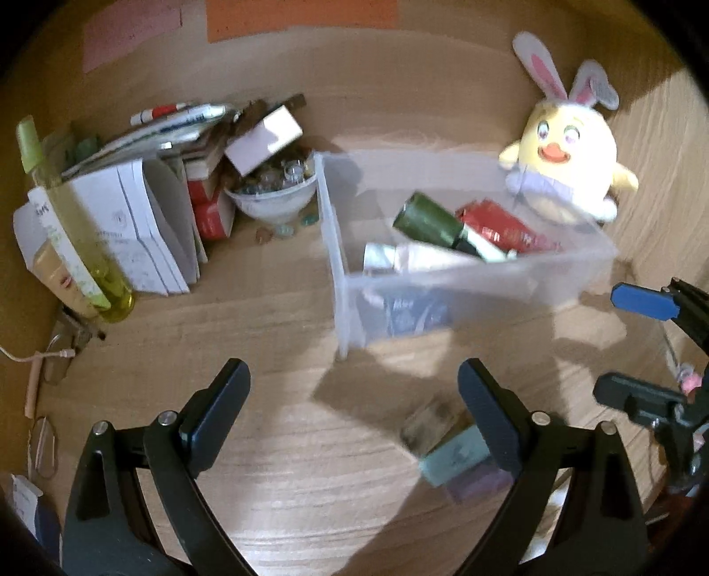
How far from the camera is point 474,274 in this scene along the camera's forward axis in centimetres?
14.2

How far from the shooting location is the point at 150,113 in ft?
0.643

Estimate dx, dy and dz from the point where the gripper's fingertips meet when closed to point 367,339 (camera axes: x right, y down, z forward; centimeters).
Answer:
(0.9, 0.1, 5.3)

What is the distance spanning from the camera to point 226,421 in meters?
0.081

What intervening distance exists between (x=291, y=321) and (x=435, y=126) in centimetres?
30.6

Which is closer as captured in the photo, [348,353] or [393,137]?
[348,353]

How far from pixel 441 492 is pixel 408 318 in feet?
0.378

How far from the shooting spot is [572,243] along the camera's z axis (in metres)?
0.219

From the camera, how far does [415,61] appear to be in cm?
23.6

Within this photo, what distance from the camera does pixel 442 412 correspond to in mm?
154

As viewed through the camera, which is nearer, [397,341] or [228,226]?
[397,341]

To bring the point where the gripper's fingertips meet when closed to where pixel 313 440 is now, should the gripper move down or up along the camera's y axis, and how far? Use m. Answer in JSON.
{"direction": "down", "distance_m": 0.060}

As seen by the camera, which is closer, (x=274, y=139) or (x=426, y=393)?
(x=426, y=393)

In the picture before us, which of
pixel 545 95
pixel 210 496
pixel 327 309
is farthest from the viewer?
pixel 545 95

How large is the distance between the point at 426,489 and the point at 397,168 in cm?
26.8

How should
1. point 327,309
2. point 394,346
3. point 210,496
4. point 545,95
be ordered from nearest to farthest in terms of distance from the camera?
point 210,496
point 394,346
point 327,309
point 545,95

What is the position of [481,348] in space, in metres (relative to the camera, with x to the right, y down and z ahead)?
(0.098, 0.047, 0.189)

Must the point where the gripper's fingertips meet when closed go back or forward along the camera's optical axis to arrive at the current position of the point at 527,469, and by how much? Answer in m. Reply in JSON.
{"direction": "back", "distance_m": 0.085}

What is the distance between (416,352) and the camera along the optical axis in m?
0.189

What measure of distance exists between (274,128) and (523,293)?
0.257 metres

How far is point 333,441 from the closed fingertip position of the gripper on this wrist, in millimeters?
63

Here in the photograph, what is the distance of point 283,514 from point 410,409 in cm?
10.6

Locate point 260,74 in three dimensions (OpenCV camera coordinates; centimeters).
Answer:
(-10.4, -23.5, 22.0)

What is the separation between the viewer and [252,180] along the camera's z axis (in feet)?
0.782

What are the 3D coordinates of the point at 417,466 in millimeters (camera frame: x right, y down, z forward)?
(38, 109, 135)

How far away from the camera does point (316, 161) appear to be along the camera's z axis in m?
0.218

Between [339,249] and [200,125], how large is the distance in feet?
0.494
